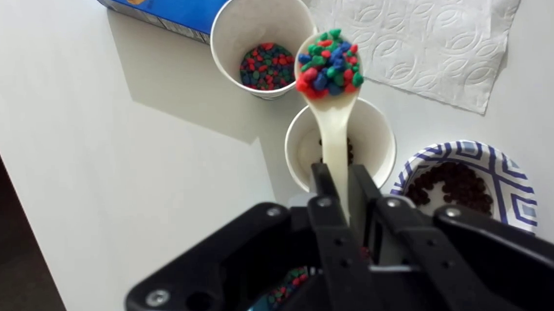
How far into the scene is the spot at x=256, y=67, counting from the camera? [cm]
38.0

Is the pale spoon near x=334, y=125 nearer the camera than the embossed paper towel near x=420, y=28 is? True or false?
True

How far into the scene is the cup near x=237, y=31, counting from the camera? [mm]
333

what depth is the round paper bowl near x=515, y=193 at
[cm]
37.0

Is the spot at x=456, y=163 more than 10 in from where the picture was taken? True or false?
True

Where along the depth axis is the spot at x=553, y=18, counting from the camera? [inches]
15.7

